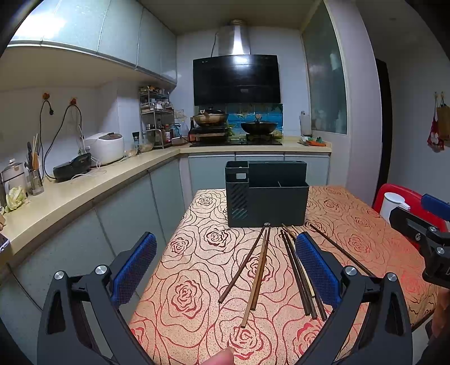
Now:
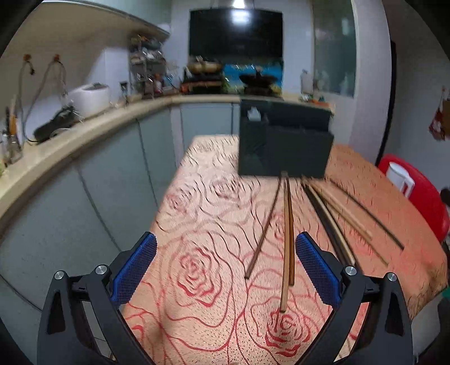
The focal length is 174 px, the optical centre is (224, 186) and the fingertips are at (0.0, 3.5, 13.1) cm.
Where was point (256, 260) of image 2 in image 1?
[229, 291]
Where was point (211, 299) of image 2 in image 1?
[193, 314]
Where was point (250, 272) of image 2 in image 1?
[223, 298]
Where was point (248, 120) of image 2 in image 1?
[236, 178]
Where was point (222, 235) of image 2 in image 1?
[207, 272]
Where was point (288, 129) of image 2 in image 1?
[267, 187]
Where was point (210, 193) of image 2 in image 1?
[203, 241]
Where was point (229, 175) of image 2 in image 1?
[221, 226]
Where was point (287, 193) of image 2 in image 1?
[265, 241]
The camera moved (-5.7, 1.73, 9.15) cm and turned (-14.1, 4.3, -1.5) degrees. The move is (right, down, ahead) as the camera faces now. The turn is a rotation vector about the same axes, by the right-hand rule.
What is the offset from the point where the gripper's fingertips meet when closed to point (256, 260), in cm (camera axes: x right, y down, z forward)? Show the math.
Same point in image 1: (229, 291)
Lens distortion: large, but it mostly cancels out here
With the camera's turn undone = (229, 291) rotated by (14.1, -4.3, 1.5) degrees = (214, 239)
Disparity in x = 214 - 256 = -42 px
Pixels from centre = 214 - 224 = -10 px
Depth = (focal length * move right - pixels from centre * move ahead) / disparity = (174 * (-5.7) - (-10) * 9.15) / (-42) = (-991.8 - (-91.5)) / (-42) = -900.3 / (-42) = 21.4 cm
Right of the camera ≈ 4.2 cm
Down from the camera ≈ 9.9 cm
Offset = (right, down, depth) - fingertips = (4.2, 9.9, 21.4) - (0.0, 3.5, 13.1) = (4.2, 6.4, 8.3) cm
Is that point where the fingertips would close? no
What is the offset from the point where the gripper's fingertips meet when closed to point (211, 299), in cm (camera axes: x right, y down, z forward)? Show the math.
Same point in image 1: (193, 314)
Lens distortion: too large to triangulate
Depth by eye ≈ 16.2 cm
Right of the camera ≈ -1.5 cm
Down from the camera ≈ 12.5 cm
Offset = (right, down, depth) - fingertips = (-1.5, 12.5, 16.2) - (0.0, 3.5, 13.1) = (-1.5, 9.0, 3.1) cm
Is that point where the fingertips would close? no
